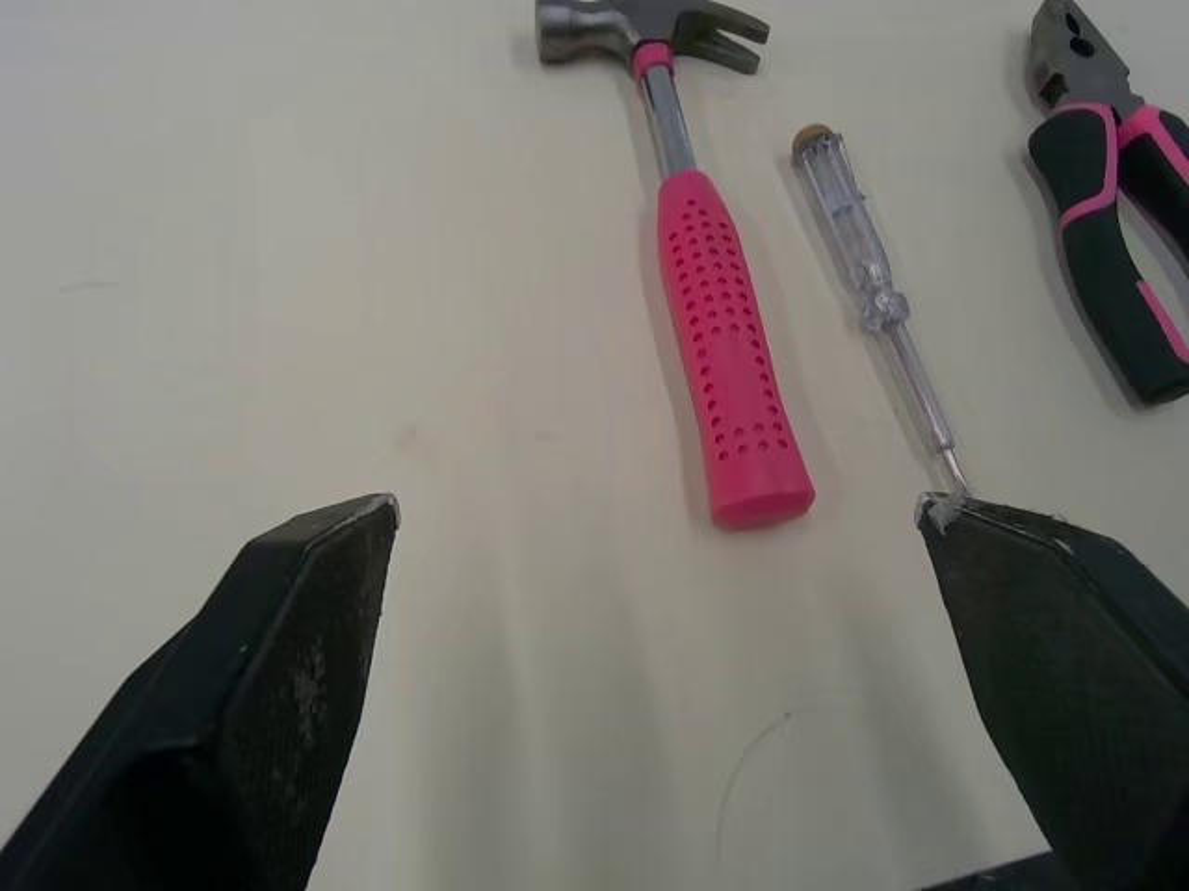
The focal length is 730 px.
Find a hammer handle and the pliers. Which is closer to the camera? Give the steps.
Hammer handle: at (757, 477), depth ≈ 17.2 cm
Pliers: at (1104, 138), depth ≈ 22.2 cm
Compare the depths: 17.2 < 22.2
Answer: hammer handle
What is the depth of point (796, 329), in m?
0.205
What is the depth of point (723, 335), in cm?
19.0
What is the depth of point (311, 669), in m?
0.070
